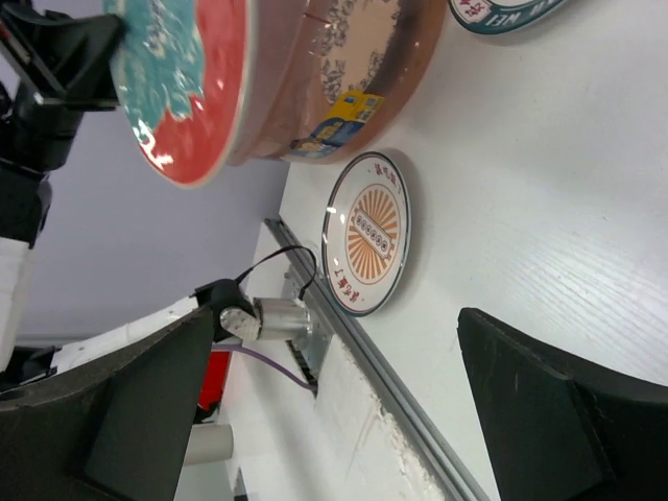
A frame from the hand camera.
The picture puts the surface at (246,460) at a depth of 869 millimetres.
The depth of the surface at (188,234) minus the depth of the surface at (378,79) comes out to 409 millimetres.
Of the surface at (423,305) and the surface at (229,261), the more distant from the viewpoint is the surface at (229,261).
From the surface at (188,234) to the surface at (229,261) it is 108 millimetres.
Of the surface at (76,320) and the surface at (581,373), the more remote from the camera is the surface at (76,320).
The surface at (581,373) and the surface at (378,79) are 393 millimetres apart.
